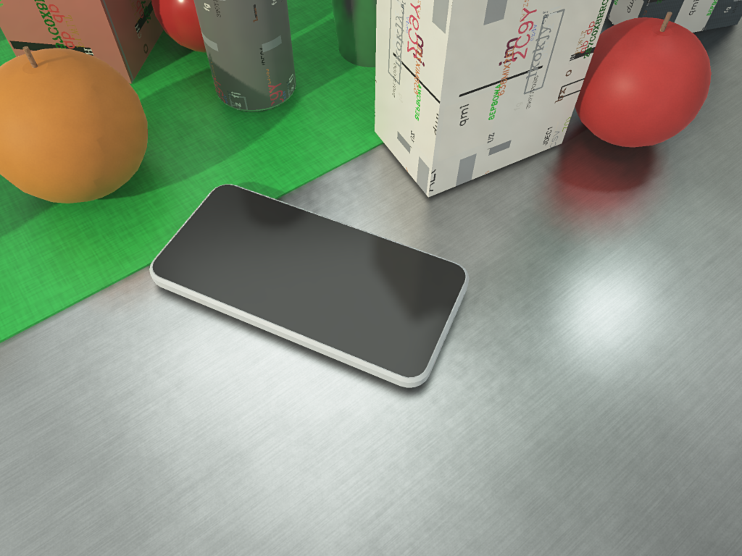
Looking at this photo, what's the depth of point x=382, y=201?
A: 34.4 centimetres B: 17.0 centimetres
Answer: A
Tell me the distance between the phone seen at x=315, y=282 and point x=380, y=77.
A: 1.2 centimetres B: 5.8 centimetres C: 12.7 centimetres D: 2.7 centimetres
Answer: C
How much is the distance from point x=427, y=304 to point x=382, y=201?
A: 8.0 centimetres B: 15.9 centimetres
Answer: A
Which has the larger distance to the camera, point x=380, y=77 or point x=537, y=35?
A: point x=380, y=77 B: point x=537, y=35
Answer: A
Checking: how far is point x=427, y=304 from my camera right now?
A: 14.7 centimetres B: 29.1 centimetres C: 57.6 centimetres
Answer: B
what is distance between point x=88, y=147 and point x=183, y=204
A: 6.1 centimetres B: 11.5 centimetres
Answer: A
What's the range from the camera to the phone seen at x=315, y=282?
A: 29.8 centimetres B: 63.0 centimetres
Answer: A
